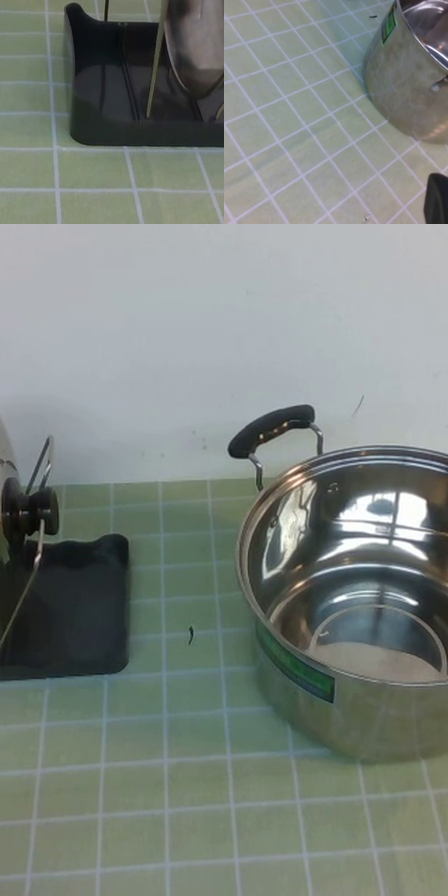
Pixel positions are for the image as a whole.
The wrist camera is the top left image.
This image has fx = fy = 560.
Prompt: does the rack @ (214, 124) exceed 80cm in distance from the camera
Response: No.

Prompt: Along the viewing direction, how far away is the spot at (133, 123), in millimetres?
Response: 386

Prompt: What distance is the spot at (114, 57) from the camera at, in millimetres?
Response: 501

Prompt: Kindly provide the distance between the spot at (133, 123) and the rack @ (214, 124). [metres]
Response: 0.055

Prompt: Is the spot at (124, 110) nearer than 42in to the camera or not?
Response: Yes.

